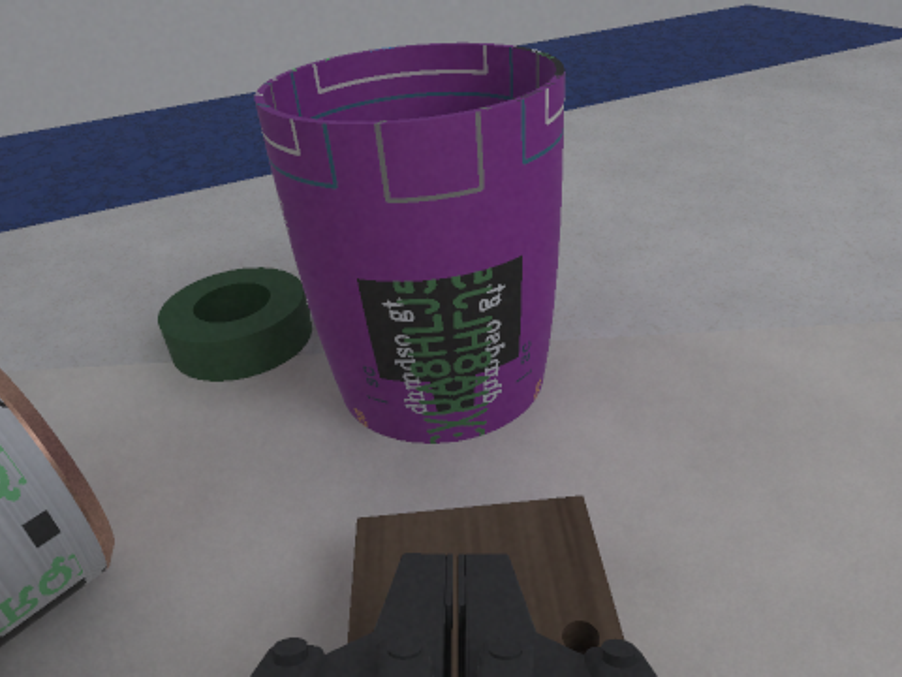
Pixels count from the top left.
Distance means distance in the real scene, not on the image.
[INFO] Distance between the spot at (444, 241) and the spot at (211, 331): 12.8 centimeters
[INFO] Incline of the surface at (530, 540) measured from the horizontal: 0 degrees
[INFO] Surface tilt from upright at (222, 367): 0 degrees
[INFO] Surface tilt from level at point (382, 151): 90 degrees
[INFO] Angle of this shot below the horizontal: 34 degrees
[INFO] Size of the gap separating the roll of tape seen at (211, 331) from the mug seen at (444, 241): 2.2 centimeters
